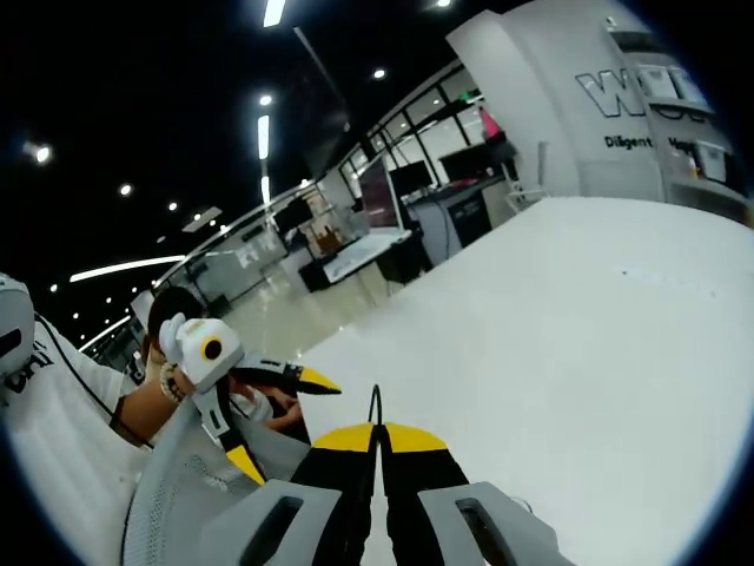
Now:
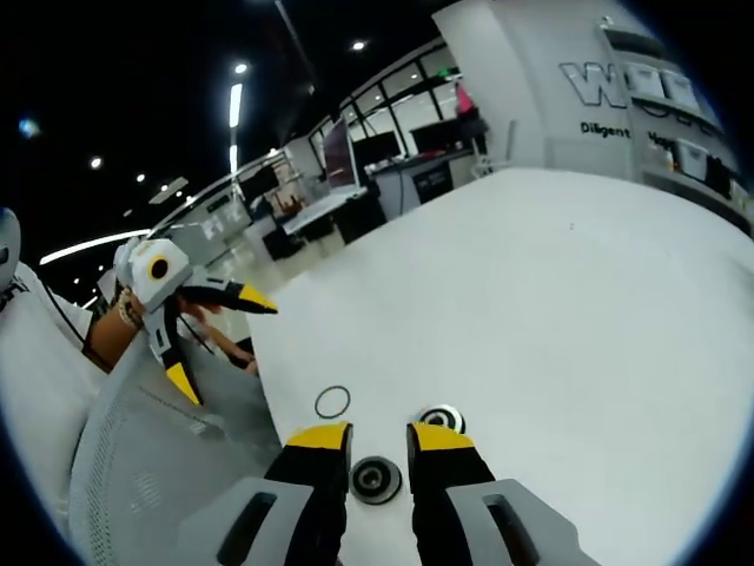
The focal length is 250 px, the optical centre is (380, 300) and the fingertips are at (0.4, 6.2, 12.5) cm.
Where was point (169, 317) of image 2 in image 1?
[222, 398]
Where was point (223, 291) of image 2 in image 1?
[280, 374]
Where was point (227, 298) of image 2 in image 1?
[285, 381]
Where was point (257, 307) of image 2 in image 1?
[319, 388]
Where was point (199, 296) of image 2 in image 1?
[252, 377]
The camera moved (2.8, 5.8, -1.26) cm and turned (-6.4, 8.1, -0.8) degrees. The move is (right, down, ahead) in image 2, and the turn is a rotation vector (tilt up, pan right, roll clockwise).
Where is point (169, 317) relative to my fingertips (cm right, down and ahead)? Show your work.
In image 1: (222, 398)
Lens distortion: too large to triangulate
Estimated depth ≈ 20.0 cm
Right of the camera ≈ -23.1 cm
Down from the camera ≈ 1.9 cm
Offset = (right, down, depth) - fingertips = (-23.1, 1.9, 20.0) - (0.4, 6.2, 12.5) = (-23.5, -4.3, 7.5) cm
Between the fingers? no
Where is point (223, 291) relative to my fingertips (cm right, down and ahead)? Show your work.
In image 1: (280, 374)
Lens distortion: too large to triangulate
Estimated depth ≈ 23.5 cm
Right of the camera ≈ -17.2 cm
Down from the camera ≈ -0.9 cm
Offset = (right, down, depth) - fingertips = (-17.2, -0.9, 23.5) - (0.4, 6.2, 12.5) = (-17.6, -7.1, 11.0) cm
Between the fingers? no
